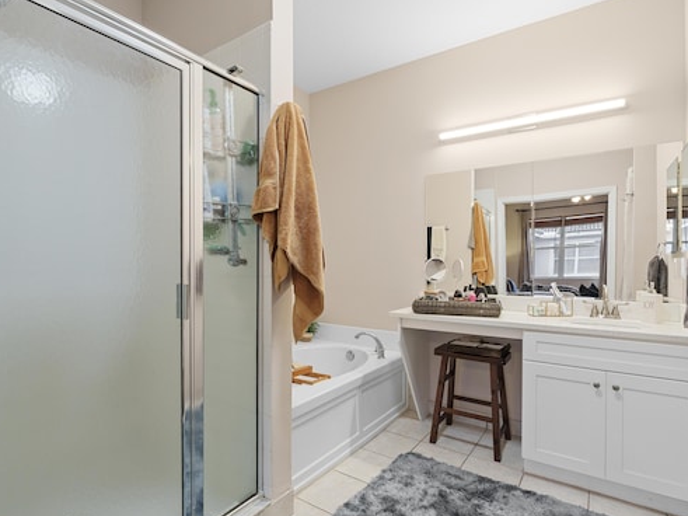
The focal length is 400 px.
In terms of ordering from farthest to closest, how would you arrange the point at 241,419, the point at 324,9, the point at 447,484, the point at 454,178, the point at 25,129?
1. the point at 454,178
2. the point at 324,9
3. the point at 447,484
4. the point at 241,419
5. the point at 25,129

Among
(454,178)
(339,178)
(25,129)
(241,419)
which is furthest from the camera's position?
(339,178)

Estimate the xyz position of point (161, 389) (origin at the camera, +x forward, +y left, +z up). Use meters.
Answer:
(1.35, 0.63, -0.45)

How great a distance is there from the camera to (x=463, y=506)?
179 cm

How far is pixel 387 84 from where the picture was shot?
317 centimetres

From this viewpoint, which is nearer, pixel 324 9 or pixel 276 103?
pixel 276 103

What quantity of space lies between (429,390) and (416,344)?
42cm

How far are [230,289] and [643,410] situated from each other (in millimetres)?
1935

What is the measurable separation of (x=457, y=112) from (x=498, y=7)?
647 millimetres

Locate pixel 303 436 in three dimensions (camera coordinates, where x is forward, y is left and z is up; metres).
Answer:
(2.00, 0.21, -0.92)

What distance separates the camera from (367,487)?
195 centimetres

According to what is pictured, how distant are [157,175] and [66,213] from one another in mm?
318

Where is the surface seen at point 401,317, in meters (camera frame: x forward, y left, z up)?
(2.59, -0.38, -0.39)

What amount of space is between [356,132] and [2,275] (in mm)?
2741

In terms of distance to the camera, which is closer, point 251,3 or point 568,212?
point 251,3

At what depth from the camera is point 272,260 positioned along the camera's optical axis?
5.52ft

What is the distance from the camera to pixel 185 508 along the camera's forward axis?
1.39 metres

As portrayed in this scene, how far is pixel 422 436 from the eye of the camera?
2557mm

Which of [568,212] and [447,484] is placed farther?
[568,212]

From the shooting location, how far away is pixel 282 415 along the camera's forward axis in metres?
1.71

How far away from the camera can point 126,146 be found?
1.28 m

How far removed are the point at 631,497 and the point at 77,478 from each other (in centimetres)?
231

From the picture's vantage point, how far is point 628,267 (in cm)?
231
